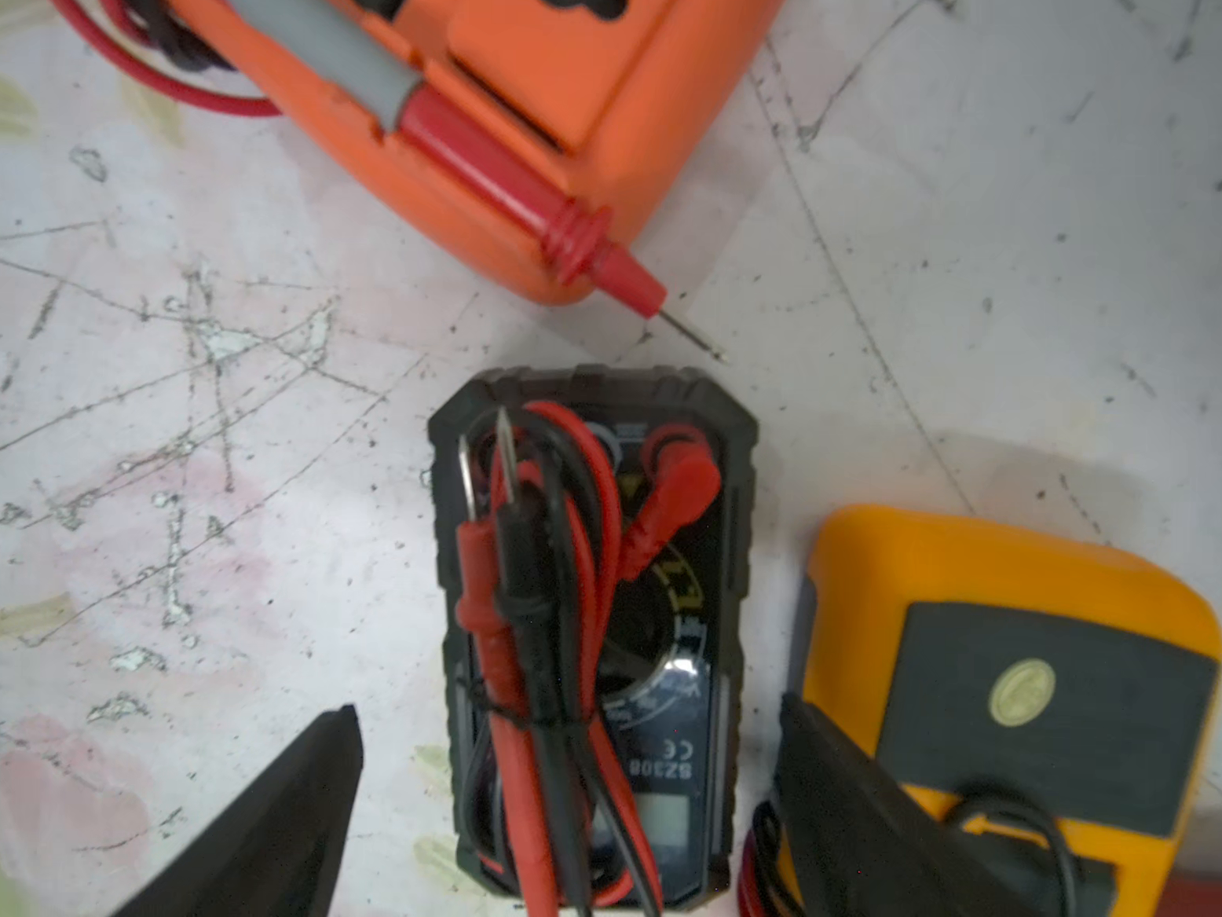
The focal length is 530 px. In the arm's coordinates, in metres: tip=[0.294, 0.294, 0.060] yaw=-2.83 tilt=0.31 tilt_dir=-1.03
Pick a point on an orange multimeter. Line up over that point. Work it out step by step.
Orange multimeter: pixel (548, 97)
Spot straight below the gripper: (563, 736)
Gap right in the image ~ -0.004 m
Gap up in the image ~ 0.100 m
Image right, in the arm's axes = (cos(yaw), sin(yaw)) = (cos(-2.83), sin(-2.83)) = (-0.952, -0.307)
Image up, in the arm's axes = (-sin(yaw), cos(yaw)) = (0.307, -0.952)
Move = gap right * image right + gap up * image up = -0.004 * (-0.952, -0.307) + 0.100 * (0.307, -0.952) = (0.035, -0.094) m
New position = tip + move = (0.294, 0.294) + (0.035, -0.094) = (0.329, 0.200) m
Distance to move = sqrt(0.035**2 + (-0.094)**2) = 0.100 m
Lined up to begin with (within 0.02 m)? 0.100 >= 0.02, so no
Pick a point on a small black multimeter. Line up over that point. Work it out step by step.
Small black multimeter: pixel (590, 628)
Spot straight below the gripper: (563, 736)
Gap right in the image ~ 0.004 m
Gap up in the image ~ 0.023 m
Image right, in the arm's axes = (cos(yaw), sin(yaw)) = (cos(-2.83), sin(-2.83)) = (-0.952, -0.307)
Image up, in the arm's axes = (-sin(yaw), cos(yaw)) = (0.307, -0.952)
Move = gap right * image right + gap up * image up = 0.004 * (-0.952, -0.307) + 0.023 * (0.307, -0.952) = (0.003, -0.023) m
New position = tip + move = (0.294, 0.294) + (0.003, -0.023) = (0.297, 0.271) m
Distance to move = sqrt(0.003**2 + (-0.023)**2) = 0.023 m
Lined up to begin with (within 0.02 m)? 0.023 >= 0.02, so no
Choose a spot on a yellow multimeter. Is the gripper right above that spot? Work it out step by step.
Yellow multimeter: pixel (996, 628)
Spot straight below the gripper: (563, 736)
Gap right in the image ~ 0.079 m
Gap up in the image ~ 0.017 m
Image right, in the arm's axes = (cos(yaw), sin(yaw)) = (cos(-2.83), sin(-2.83)) = (-0.952, -0.307)
Image up, in the arm's axes = (-sin(yaw), cos(yaw)) = (0.307, -0.952)
Move = gap right * image right + gap up * image up = 0.079 * (-0.952, -0.307) + 0.017 * (0.307, -0.952) = (-0.070, -0.040) m
New position = tip + move = (0.294, 0.294) + (-0.070, -0.040) = (0.224, 0.254) m
Distance to move = sqrt((-0.070)**2 + (-0.040)**2) = 0.081 m
Lined up (within 0.02 m)? 0.081 >= 0.02, so no
